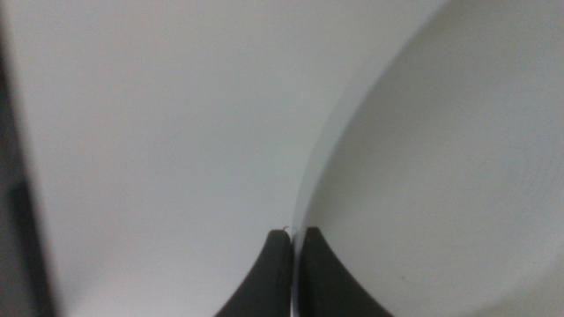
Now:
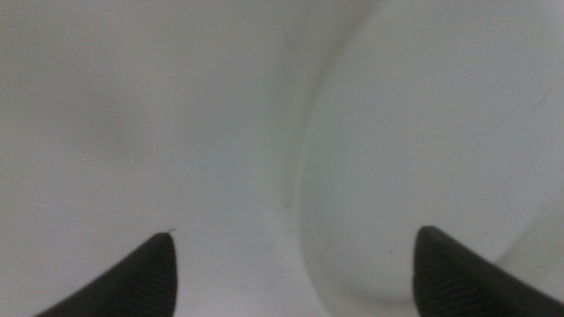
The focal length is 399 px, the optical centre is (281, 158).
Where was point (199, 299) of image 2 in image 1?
out of view
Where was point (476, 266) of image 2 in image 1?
on the gripper
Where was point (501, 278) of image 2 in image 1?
on the gripper
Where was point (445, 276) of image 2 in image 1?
on the gripper
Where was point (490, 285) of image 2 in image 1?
on the gripper
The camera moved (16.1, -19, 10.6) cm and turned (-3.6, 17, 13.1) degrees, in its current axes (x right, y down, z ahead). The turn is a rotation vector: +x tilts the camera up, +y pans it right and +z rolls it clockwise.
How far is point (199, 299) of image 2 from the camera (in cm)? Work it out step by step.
Match in image 1: out of view, so can't triangulate
Depth ≈ 16.9 cm
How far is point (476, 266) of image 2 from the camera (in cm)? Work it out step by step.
Match in image 1: it moves with the camera, so can't triangulate
Depth ≈ 9.2 cm
